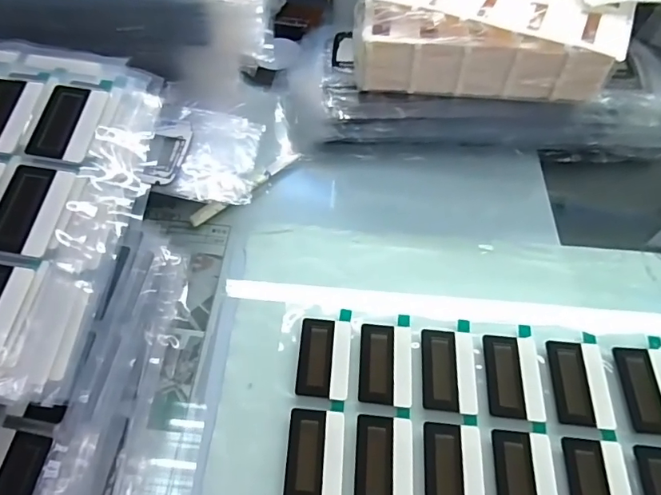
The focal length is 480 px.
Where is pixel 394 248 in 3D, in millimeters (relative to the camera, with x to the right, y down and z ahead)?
(49, 1, 383)

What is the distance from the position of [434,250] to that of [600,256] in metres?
0.122

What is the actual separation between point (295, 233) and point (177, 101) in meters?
0.149

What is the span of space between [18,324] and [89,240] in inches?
2.34

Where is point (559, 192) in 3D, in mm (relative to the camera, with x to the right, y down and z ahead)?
(775, -186, 1717)

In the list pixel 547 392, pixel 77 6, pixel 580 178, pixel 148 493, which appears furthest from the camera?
pixel 580 178

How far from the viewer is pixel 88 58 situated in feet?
1.067

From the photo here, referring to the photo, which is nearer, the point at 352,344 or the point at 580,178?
the point at 352,344

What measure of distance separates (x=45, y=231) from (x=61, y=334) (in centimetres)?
5.6

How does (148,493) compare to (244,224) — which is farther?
(244,224)

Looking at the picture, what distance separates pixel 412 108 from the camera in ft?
1.327

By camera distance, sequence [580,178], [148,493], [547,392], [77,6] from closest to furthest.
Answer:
[148,493]
[547,392]
[77,6]
[580,178]

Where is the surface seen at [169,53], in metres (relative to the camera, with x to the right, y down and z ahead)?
(-0.137, -0.165, 0.399)

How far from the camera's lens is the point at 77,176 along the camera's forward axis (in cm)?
26.7

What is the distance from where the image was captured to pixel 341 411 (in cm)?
31.1

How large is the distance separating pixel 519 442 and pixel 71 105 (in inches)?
13.52

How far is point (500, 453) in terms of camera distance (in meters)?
0.302

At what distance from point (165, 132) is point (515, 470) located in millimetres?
327

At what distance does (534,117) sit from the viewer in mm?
411

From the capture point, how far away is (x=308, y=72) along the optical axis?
42.1 centimetres

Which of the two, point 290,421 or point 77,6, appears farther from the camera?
point 77,6

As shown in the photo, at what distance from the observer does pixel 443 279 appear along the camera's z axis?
37.4cm

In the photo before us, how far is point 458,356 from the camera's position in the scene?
0.332m
